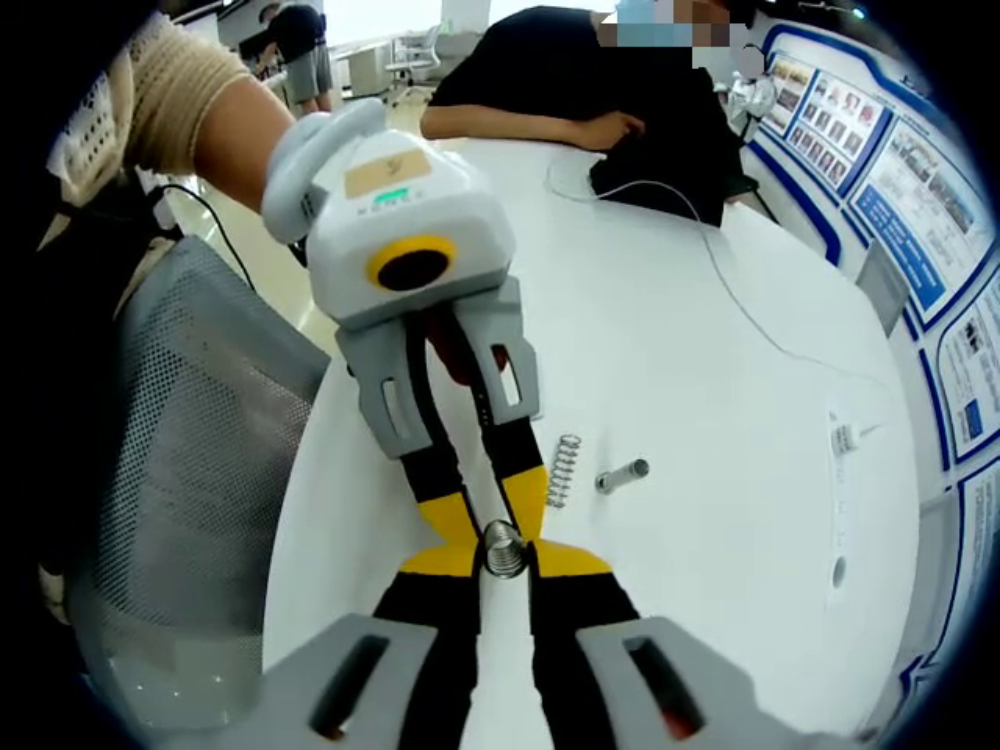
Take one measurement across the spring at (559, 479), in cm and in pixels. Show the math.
Actual size ~ 5.3 cm
Edges: (553, 506), (571, 435)
Size in the image = sqrt((571 - 553)**2 + (506 - 435)**2) = 73 px
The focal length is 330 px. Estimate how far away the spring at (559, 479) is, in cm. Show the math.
Distance = focal length * actual size / size in the image = 330 * 5.3 / 73 = 24.0 cm
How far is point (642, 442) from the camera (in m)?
0.247
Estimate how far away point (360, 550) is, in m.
0.192
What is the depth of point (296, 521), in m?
0.195
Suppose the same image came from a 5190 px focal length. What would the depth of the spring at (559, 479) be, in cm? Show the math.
Distance = focal length * actual size / size in the image = 5190 * 5.3 / 73 = 376.8 cm
